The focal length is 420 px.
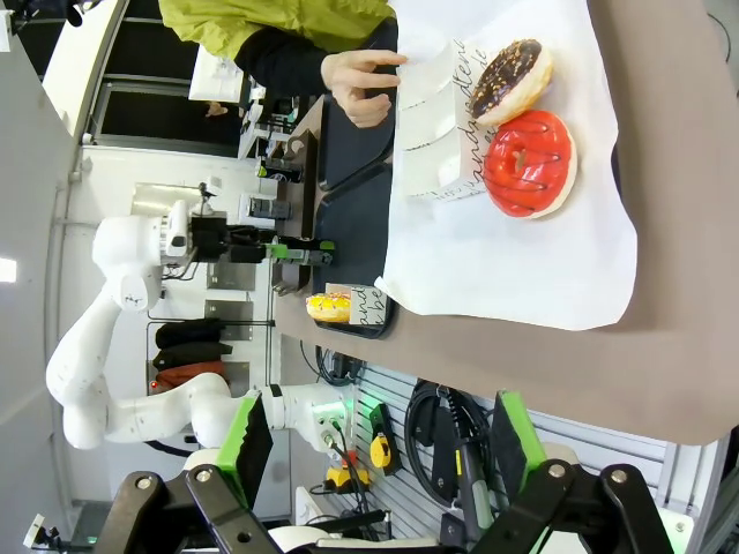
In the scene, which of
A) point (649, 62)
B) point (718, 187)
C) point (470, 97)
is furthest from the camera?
point (470, 97)

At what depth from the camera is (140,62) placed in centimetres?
384.4

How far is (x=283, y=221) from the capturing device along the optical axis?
114.4cm

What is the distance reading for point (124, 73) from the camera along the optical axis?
3.78 m

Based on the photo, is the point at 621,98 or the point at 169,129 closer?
the point at 621,98

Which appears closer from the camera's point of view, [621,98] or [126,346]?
[621,98]

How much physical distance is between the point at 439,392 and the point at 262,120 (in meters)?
2.92

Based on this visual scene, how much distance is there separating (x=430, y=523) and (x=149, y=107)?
478.5 centimetres

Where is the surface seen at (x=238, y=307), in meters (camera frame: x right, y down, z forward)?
(-1.426, 0.241, 4.377)

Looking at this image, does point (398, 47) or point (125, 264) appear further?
point (125, 264)

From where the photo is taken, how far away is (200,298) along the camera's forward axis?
4168 millimetres

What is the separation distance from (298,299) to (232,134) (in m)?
4.00

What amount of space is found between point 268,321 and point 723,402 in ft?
14.88

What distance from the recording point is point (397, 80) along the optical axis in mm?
501

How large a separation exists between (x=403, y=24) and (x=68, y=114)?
445.5 centimetres

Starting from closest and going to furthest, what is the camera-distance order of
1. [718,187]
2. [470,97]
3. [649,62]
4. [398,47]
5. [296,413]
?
[718,187] → [649,62] → [470,97] → [398,47] → [296,413]

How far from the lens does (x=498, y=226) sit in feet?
1.24

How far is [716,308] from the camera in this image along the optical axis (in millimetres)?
200

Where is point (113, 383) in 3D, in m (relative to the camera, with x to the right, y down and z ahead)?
(-2.702, 1.037, 3.756)

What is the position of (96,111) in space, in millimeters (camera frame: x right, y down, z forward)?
(-3052, -1939, 3677)

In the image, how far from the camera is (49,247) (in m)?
3.16

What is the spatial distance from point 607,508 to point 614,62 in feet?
1.07

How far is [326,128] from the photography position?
87.2 cm
